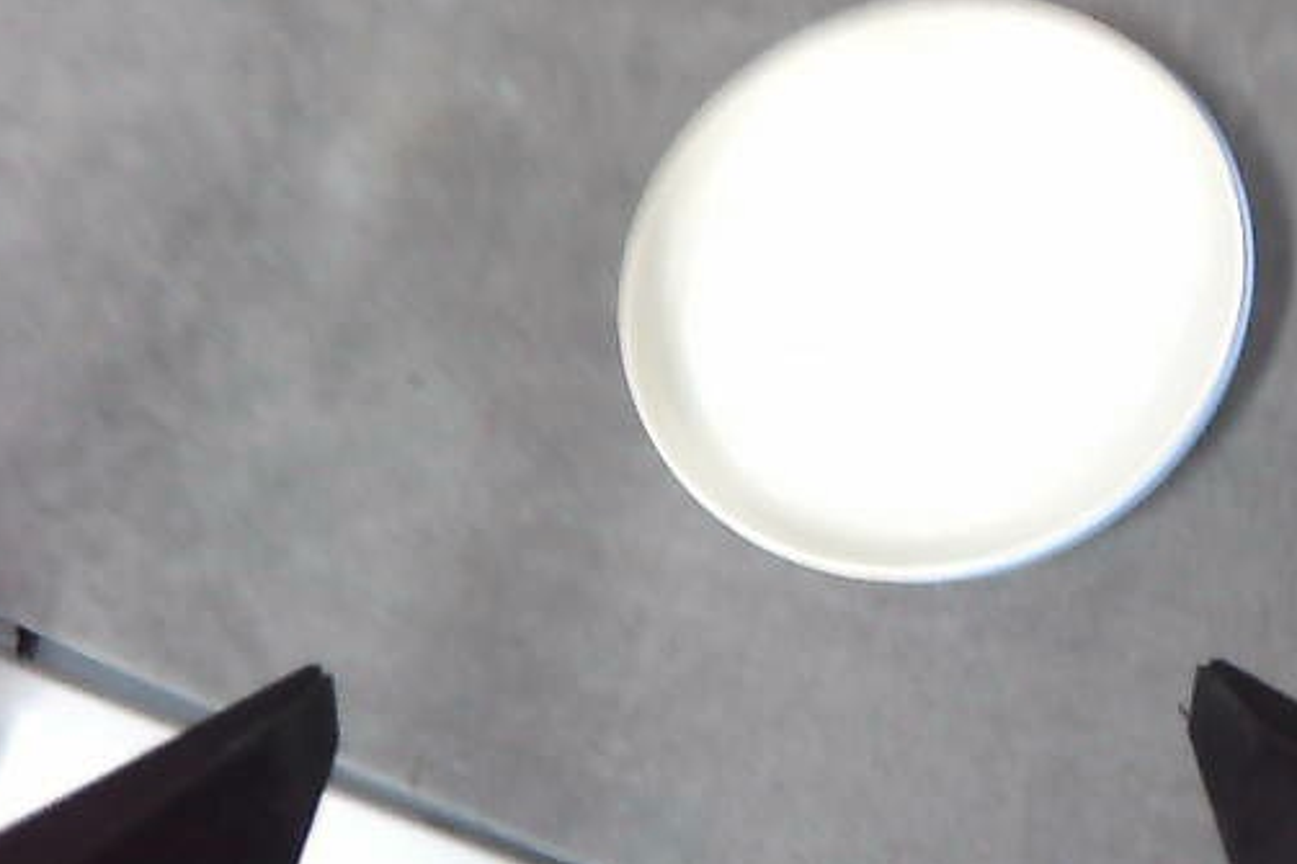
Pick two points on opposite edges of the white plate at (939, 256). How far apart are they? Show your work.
Physical size ~ 21.3 cm
Edge pixels: (622, 286), (1249, 286)
Size in the image = 1249 - 622 = 627 px
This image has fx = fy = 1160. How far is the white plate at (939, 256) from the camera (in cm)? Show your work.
Depth = focal length * physical size / size in the image = 1160 * 21.3 / 627 = 39.4 cm
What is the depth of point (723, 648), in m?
0.402
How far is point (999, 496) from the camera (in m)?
0.371
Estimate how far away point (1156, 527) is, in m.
0.358
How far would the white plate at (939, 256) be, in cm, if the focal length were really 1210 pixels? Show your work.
Depth = focal length * physical size / size in the image = 1210 * 21.3 / 627 = 41.1 cm
